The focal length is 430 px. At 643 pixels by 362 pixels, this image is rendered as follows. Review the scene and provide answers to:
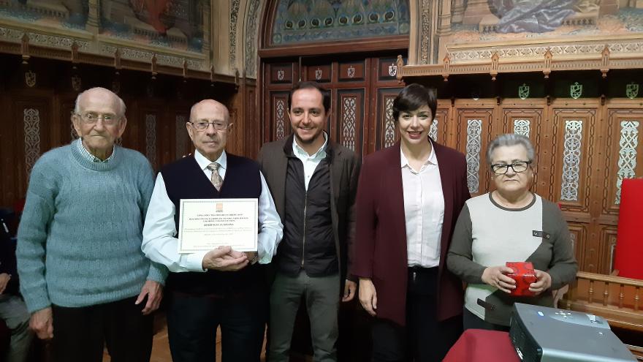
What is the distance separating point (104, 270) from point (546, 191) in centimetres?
405

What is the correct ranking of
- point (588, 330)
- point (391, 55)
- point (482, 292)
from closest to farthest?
point (588, 330), point (482, 292), point (391, 55)

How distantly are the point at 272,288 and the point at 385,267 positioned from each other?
639 millimetres

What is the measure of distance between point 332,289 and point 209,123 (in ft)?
3.36

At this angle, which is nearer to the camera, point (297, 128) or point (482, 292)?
point (482, 292)

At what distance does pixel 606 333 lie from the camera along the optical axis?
915 mm

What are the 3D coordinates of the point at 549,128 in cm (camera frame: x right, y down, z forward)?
(225, -52, 421)

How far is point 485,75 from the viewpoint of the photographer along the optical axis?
14.2 feet

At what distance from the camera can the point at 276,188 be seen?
214cm

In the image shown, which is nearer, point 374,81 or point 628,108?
point 628,108

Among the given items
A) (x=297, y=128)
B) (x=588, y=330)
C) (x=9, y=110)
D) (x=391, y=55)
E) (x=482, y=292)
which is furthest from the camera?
(x=391, y=55)

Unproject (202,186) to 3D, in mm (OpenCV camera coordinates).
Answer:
(-517, 25, 1855)

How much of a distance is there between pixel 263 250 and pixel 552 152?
3536 millimetres

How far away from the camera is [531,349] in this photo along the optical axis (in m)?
0.88

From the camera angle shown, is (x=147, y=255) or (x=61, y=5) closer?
(x=147, y=255)

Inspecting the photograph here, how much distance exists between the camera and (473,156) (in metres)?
4.55

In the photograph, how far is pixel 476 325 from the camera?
1.73 meters

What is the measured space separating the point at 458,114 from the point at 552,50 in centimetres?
104

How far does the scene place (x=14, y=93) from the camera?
12.6 ft

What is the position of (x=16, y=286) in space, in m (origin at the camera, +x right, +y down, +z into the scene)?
(-1.95, 0.67, 2.72)

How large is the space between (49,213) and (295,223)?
106 cm

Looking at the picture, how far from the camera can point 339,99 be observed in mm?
5582

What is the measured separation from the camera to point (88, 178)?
174cm
